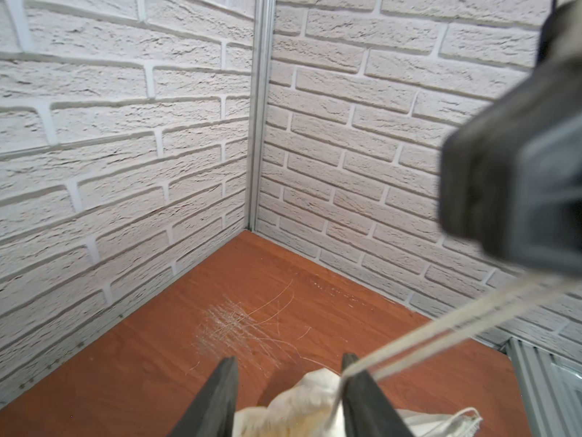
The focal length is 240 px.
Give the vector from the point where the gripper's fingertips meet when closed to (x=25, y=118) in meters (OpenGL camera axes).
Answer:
(-0.301, 0.159, -0.186)

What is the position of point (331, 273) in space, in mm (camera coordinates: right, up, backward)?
(107, -137, -643)

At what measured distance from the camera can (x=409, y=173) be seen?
0.528m

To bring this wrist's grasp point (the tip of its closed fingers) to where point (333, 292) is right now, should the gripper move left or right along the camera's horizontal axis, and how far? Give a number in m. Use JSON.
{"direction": "right", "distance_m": 0.102}

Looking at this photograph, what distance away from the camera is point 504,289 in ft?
0.274

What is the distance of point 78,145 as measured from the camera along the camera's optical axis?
1.083 feet

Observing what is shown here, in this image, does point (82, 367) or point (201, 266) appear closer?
point (82, 367)

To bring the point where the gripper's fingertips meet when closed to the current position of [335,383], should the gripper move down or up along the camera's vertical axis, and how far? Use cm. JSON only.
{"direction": "down", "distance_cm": 16.4}

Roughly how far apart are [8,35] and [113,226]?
0.796ft

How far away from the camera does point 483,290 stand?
544mm

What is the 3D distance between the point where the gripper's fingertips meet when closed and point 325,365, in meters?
0.402

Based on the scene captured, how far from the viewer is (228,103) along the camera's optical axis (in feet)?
1.807

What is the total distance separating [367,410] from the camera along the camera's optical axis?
0.064m

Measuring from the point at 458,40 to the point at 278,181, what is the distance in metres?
0.460

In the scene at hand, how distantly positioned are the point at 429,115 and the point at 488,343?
518 mm

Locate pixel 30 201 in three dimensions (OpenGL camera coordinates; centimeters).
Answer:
(-32.5, 2.0, -30.6)

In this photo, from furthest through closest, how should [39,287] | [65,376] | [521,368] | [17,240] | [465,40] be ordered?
[521,368]
[465,40]
[65,376]
[39,287]
[17,240]

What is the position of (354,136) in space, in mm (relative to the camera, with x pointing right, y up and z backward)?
(142, 170, -554)

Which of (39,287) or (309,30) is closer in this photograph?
(39,287)

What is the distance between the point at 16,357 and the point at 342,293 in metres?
0.573

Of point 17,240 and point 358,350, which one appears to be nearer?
point 17,240

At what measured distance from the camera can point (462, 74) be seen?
1.412 ft

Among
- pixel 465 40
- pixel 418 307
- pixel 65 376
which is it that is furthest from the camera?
pixel 418 307

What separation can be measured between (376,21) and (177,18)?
0.346m

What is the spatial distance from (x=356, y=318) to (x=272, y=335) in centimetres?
19.3

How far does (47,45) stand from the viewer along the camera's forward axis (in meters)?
0.278

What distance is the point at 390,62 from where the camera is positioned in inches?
18.64
